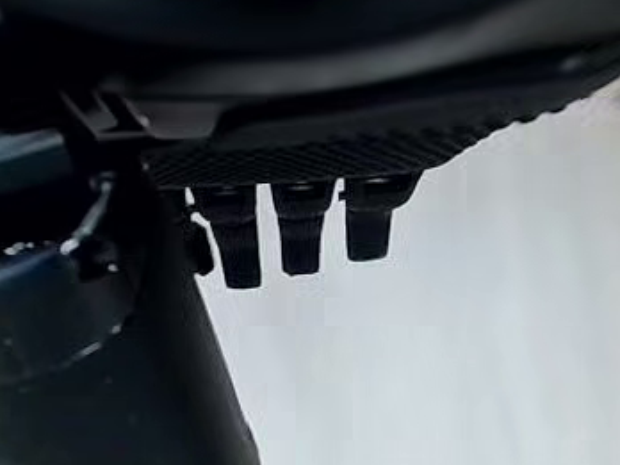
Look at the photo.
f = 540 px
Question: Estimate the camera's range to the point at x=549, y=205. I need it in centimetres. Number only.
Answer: 34.4

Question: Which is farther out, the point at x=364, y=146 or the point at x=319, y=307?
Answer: point at x=319, y=307

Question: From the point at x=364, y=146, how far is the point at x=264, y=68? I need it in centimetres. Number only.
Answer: 2.3

